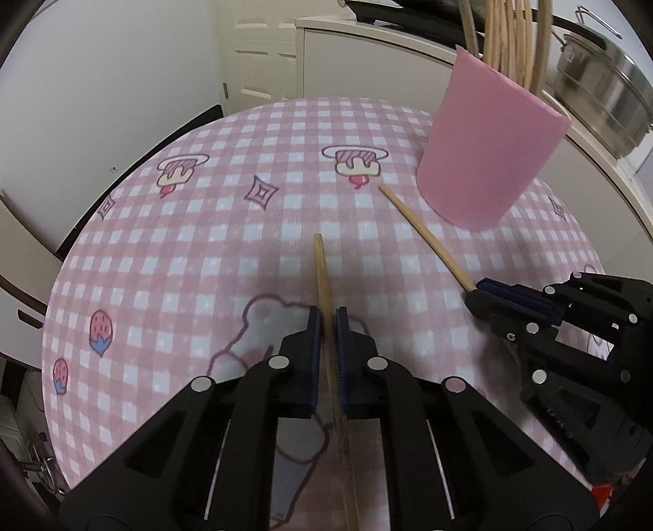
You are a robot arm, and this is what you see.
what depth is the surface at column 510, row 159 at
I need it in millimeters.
I'd say 105 mm.

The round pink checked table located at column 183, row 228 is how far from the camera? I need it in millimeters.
That's 151 mm.

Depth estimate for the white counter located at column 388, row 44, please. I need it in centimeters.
Looks like 29.1 cm.

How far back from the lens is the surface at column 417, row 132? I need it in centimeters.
About 22.0 cm from the camera.

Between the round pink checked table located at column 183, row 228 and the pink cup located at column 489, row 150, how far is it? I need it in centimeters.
Around 19.5 cm, point to point.

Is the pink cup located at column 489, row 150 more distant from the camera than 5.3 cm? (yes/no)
yes

